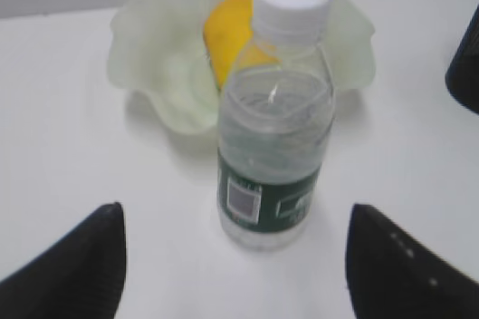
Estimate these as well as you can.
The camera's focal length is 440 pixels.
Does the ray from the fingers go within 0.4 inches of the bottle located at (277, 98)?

no

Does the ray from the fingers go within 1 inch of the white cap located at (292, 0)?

no

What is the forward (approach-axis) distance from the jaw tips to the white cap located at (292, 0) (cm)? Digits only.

7.6

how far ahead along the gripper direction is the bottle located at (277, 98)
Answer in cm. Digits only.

9.2

